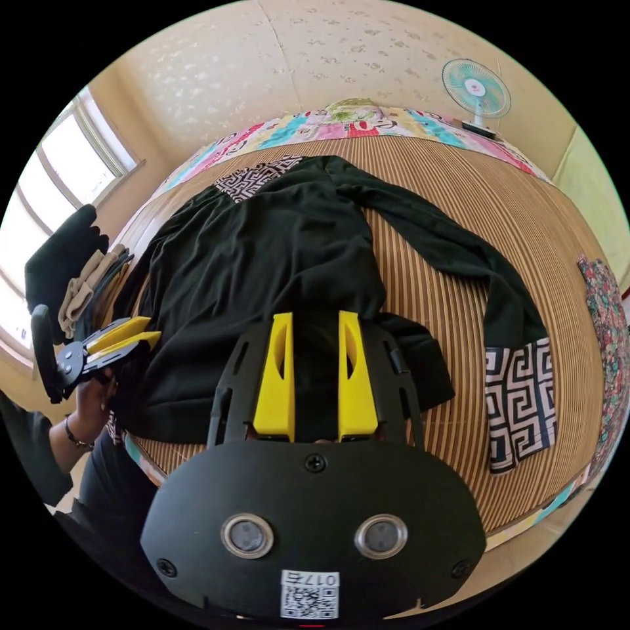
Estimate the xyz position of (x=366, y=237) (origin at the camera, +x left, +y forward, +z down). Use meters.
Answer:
(-0.066, 0.214, -0.107)

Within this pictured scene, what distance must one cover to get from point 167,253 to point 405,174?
1.642 ft

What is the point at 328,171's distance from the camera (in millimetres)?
303

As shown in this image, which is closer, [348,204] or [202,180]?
[348,204]

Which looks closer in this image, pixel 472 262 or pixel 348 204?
pixel 472 262

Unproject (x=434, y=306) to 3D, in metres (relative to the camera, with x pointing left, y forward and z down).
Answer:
(-0.126, 0.168, -0.017)

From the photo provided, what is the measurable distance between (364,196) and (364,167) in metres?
0.15

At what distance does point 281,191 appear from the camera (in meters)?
0.29

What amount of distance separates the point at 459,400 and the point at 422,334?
2.89 inches

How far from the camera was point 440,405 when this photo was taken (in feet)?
0.43

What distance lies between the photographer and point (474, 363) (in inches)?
5.37

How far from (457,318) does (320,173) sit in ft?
1.17

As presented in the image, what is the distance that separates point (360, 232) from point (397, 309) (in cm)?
11.4

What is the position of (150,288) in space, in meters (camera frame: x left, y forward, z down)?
(0.300, 0.255, -0.062)

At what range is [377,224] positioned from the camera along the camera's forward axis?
0.746ft

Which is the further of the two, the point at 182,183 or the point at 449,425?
the point at 182,183

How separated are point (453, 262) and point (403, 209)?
10.5 cm

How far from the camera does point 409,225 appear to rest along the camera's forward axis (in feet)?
0.69

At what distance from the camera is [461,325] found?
0.504ft

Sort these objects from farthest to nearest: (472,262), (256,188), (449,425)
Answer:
(256,188) > (472,262) > (449,425)

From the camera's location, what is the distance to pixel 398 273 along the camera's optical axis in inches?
7.53

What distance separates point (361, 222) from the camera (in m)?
0.23

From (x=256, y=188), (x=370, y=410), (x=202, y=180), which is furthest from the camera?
(x=202, y=180)
